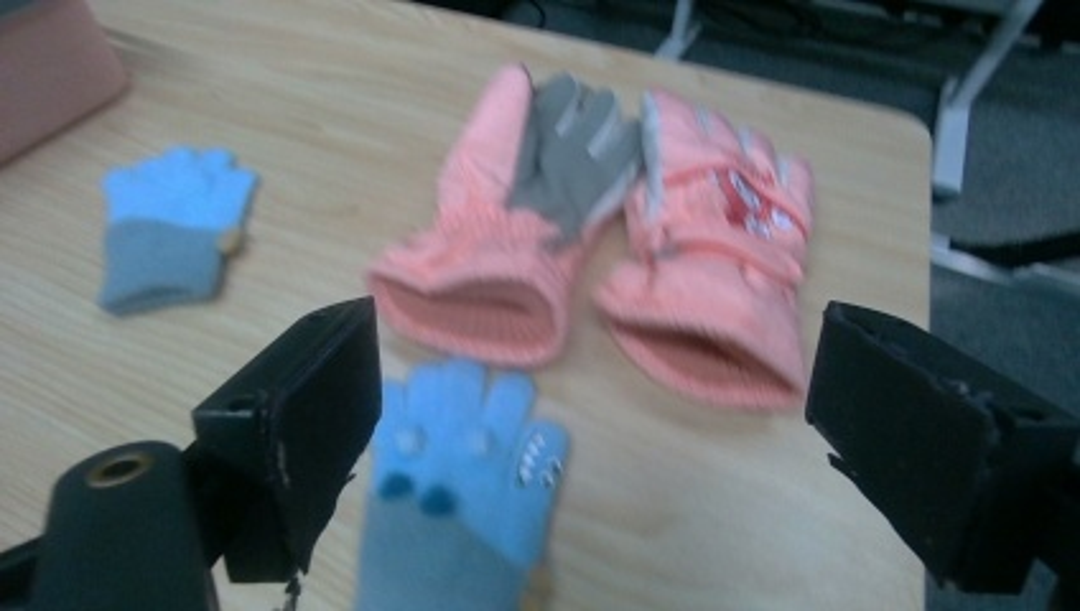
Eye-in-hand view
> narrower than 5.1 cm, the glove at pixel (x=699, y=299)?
no
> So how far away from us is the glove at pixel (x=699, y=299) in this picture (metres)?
about 0.227 m
